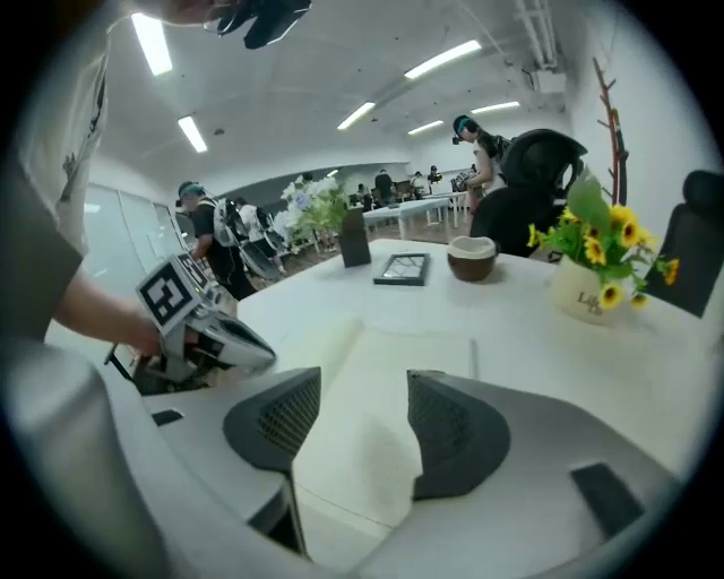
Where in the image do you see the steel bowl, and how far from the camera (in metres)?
I don't see the steel bowl anywhere in the frame.

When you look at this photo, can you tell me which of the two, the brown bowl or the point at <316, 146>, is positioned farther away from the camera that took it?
The point at <316, 146>

